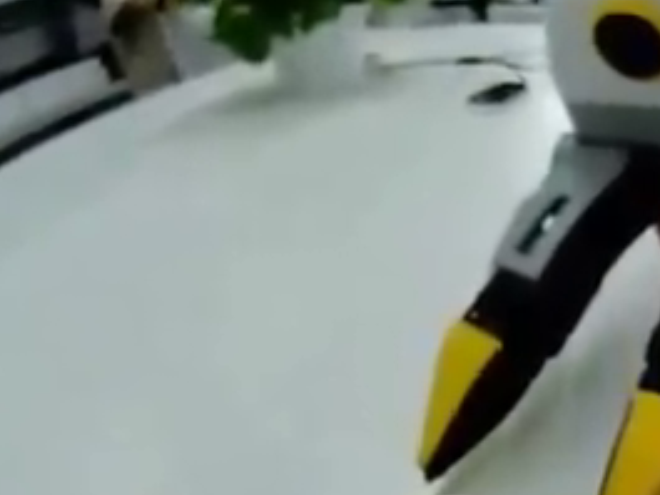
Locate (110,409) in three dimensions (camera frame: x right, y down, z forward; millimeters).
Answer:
(-103, 68, 220)

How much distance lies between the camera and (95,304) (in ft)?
1.01

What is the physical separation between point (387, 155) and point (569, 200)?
0.29m

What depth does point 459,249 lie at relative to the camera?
28.6 cm

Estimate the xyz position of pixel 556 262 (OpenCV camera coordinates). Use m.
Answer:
(0.071, 0.004, 0.156)

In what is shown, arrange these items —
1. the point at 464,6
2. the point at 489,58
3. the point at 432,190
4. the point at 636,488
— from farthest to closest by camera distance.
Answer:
the point at 464,6, the point at 489,58, the point at 432,190, the point at 636,488

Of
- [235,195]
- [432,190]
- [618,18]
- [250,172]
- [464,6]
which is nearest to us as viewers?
[618,18]

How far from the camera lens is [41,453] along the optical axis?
0.656 ft

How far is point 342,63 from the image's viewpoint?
75.1cm

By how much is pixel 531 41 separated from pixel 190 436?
116.5 centimetres

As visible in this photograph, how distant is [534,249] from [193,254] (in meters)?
0.24

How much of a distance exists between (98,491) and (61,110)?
93.52 inches

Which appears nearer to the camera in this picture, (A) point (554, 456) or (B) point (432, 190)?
(A) point (554, 456)

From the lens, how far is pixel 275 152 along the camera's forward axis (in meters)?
0.52

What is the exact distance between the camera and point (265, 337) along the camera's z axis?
24.6 cm

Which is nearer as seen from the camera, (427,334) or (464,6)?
(427,334)

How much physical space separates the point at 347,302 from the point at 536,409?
4.39 inches

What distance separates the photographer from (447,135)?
484mm

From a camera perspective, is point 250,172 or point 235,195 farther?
point 250,172

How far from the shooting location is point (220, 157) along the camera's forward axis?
1.765 ft

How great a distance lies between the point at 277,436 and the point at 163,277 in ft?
0.55

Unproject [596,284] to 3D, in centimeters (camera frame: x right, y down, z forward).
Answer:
(9.4, 1.2, 17.2)

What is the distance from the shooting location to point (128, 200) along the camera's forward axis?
0.48 metres
